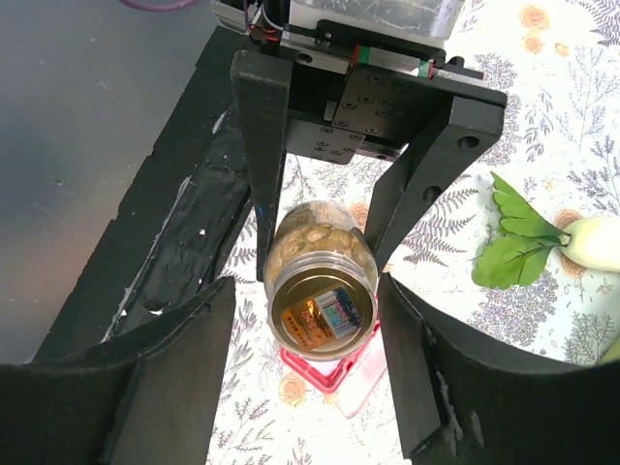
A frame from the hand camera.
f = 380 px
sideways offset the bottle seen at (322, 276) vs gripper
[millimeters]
6 mm to the right
